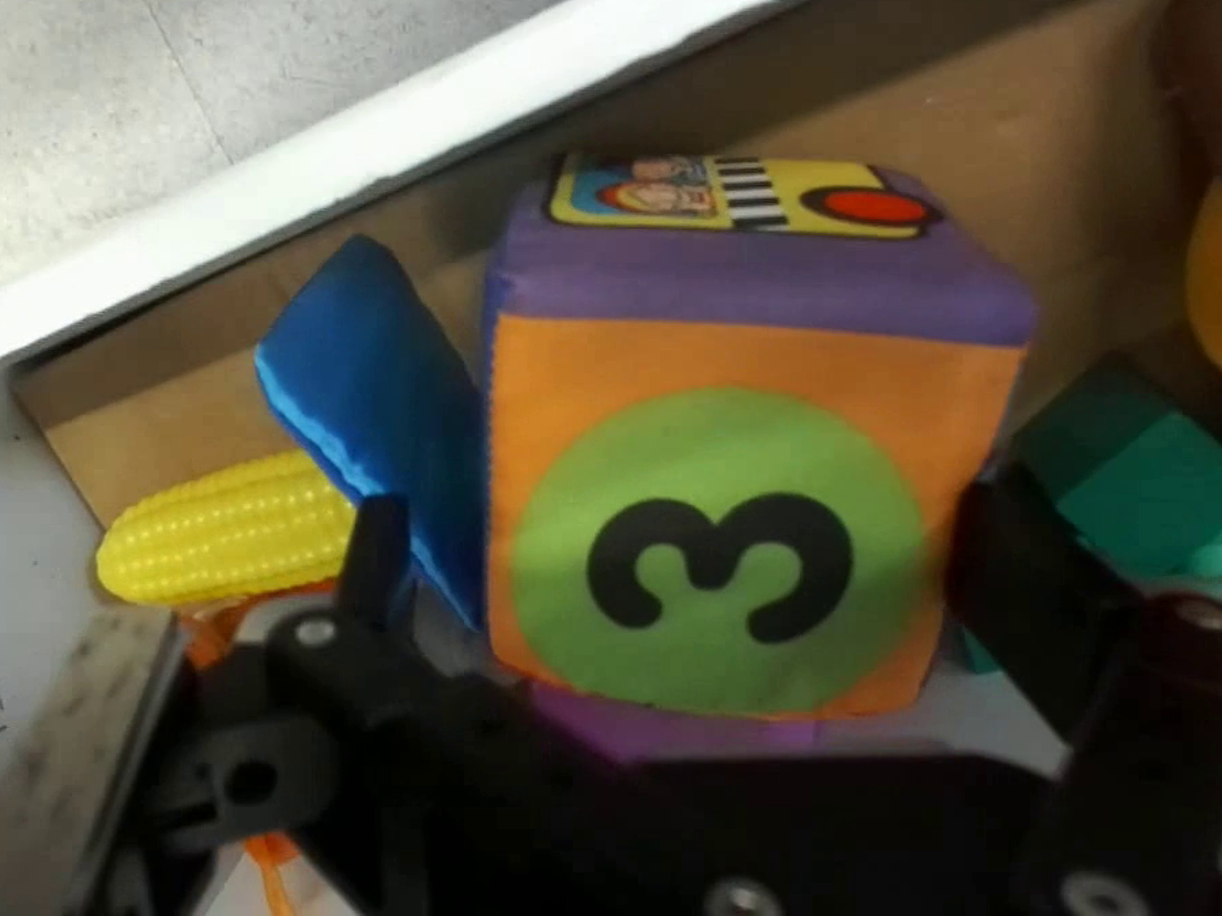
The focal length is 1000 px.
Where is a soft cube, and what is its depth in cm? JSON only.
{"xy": [719, 360], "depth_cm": 14.6}
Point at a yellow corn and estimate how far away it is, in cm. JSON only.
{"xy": [232, 534], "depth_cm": 23.8}
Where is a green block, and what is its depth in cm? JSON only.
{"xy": [1147, 474], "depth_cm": 20.1}
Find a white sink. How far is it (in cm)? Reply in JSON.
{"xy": [259, 188], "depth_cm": 16.1}
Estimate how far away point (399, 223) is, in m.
0.234
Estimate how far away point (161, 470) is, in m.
0.267
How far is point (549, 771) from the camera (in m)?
0.083
